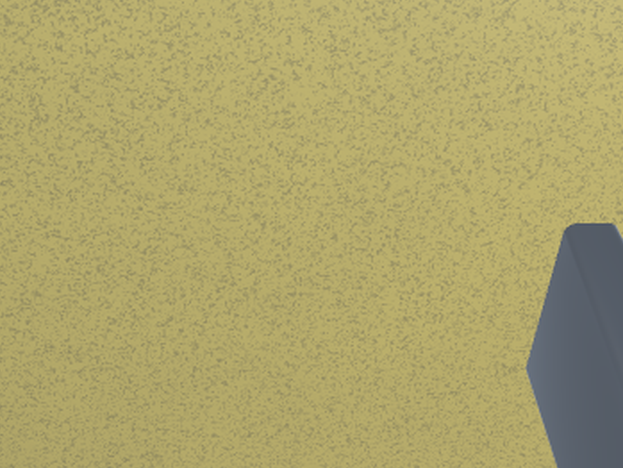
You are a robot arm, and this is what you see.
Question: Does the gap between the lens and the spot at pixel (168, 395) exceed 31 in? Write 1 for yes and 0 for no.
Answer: 0

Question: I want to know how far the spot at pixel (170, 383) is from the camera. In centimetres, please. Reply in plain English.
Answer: The spot at pixel (170, 383) sits 62.6 cm from the camera.

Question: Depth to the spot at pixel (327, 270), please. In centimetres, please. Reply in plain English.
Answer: The spot at pixel (327, 270) has a depth from the camera of 58.8 cm.

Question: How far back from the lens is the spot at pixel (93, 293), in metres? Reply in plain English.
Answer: The z-distance from the camera to the spot at pixel (93, 293) is 0.579 m.

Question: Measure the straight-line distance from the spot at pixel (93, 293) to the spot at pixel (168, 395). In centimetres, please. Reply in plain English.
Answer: The Euclidean distance from the spot at pixel (93, 293) to the spot at pixel (168, 395) measures 8.0 cm.

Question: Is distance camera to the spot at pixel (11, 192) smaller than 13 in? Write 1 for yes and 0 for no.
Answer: 0

